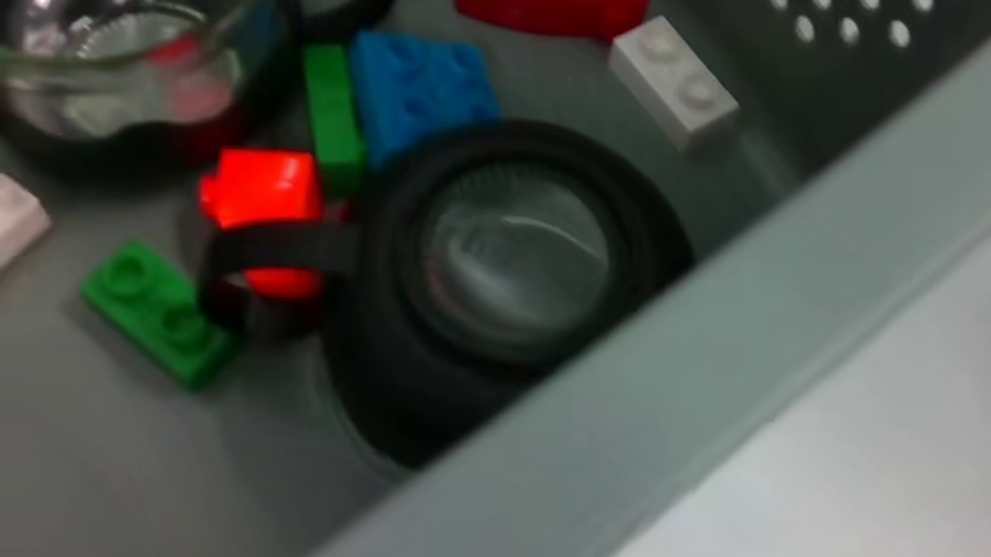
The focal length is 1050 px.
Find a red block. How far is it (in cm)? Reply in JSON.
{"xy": [594, 2], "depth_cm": 26.7}
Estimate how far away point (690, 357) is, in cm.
7.0
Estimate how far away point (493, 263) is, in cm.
19.4
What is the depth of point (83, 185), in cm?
24.5
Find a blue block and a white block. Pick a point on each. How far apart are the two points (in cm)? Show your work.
Blue block: pixel (421, 89), depth ≈ 24.6 cm
White block: pixel (663, 71), depth ≈ 26.2 cm
Offset in the image plane ≈ 5.9 cm
Depth offset = 26.2 − 24.6 = 1.6 cm
Total distance = √(offset in the image plane² + depth offset²) = √(5.9² + 1.6²) = 6.1 cm
